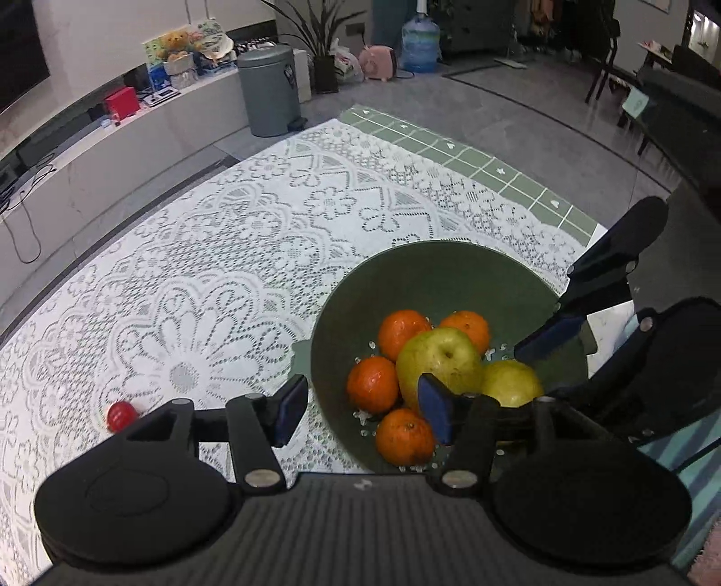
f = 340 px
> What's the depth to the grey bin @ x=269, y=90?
approx. 119.3 cm
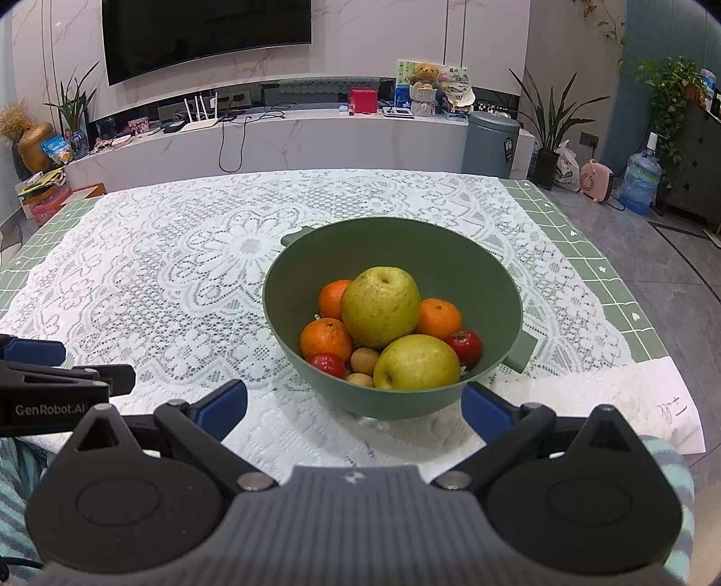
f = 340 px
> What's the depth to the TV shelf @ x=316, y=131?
approx. 149.7 cm
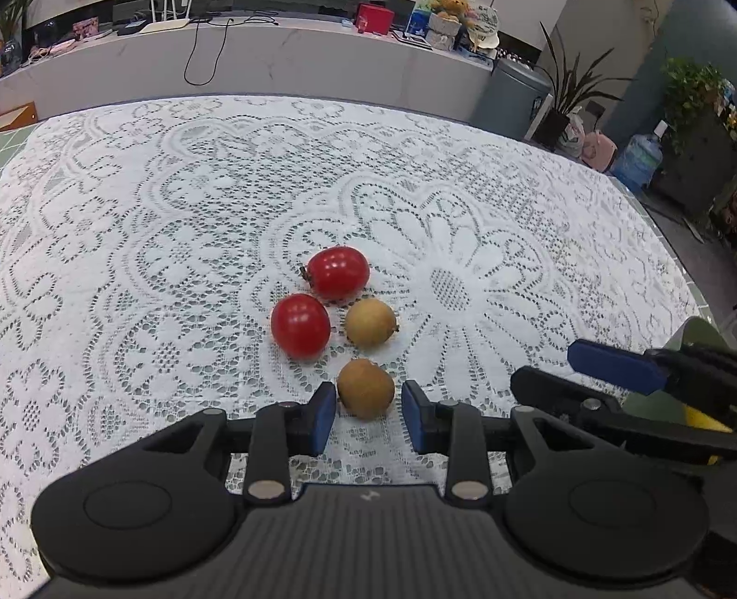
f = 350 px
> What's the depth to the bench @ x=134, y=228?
approx. 20.0 cm
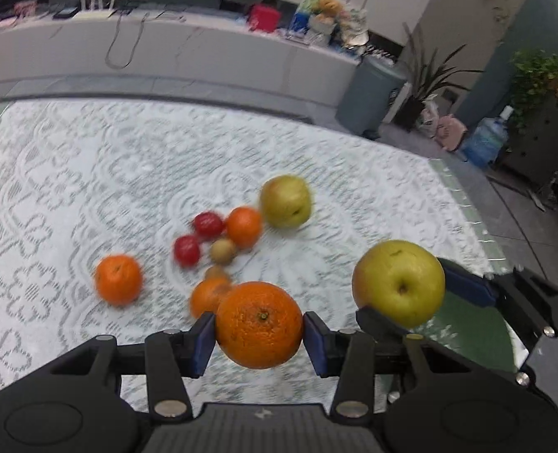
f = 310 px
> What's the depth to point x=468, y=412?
approx. 4.8 cm
